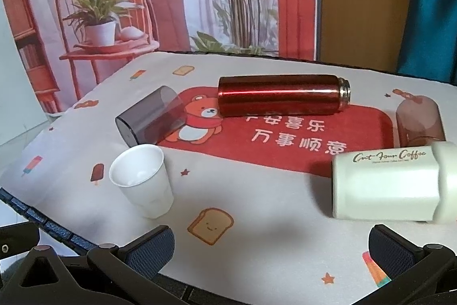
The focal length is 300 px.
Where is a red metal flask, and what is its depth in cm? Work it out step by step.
Pixel: (244, 96)
Edges: (218, 96), (349, 94)
Span in the image = √((349 − 218)² + (96 − 94)²) = 131 px
Physical span ≈ 19.8 cm
Depth = focal length × physical span / span in the image = 300 × 19.8 / 131 = 45.3 cm
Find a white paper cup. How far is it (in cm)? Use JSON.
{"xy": [148, 188], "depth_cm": 29.2}
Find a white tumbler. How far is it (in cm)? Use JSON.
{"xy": [418, 183], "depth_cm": 26.3}
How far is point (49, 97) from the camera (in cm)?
105.2
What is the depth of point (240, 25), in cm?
81.2
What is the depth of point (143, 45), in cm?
88.2
